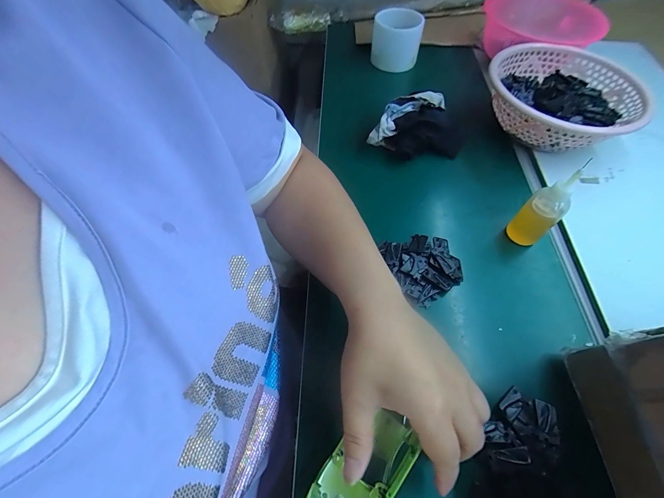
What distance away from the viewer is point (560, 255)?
1.182 ft

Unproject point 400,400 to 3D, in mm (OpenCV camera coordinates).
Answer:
(48, 106, 212)

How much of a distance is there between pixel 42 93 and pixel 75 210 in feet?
0.172

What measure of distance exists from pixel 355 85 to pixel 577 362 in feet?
2.072

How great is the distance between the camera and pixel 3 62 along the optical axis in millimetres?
125

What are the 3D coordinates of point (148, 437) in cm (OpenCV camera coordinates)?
(-9.8, 10.0, 16.1)

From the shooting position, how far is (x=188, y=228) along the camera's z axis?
19.0 cm

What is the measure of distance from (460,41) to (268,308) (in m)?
0.729

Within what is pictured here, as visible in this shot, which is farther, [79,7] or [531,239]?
[531,239]

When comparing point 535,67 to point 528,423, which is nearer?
point 528,423

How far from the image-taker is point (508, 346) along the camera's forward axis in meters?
0.347

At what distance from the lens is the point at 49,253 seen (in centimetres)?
13.9

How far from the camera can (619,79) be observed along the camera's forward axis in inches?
16.56

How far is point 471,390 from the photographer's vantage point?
230 millimetres

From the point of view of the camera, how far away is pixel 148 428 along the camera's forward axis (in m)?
0.162

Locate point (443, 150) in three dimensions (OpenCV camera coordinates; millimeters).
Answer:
(165, -146, 449)

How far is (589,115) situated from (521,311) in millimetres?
294

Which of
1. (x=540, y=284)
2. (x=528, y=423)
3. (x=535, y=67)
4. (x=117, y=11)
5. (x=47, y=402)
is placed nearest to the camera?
(x=47, y=402)

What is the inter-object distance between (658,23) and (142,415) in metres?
1.146

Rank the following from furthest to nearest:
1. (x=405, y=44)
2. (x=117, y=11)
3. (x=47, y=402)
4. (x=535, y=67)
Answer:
(x=405, y=44) → (x=535, y=67) → (x=117, y=11) → (x=47, y=402)

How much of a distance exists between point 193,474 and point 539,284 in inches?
15.04

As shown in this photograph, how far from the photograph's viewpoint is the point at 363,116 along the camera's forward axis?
684 mm

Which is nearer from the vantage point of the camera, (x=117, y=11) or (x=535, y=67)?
(x=117, y=11)
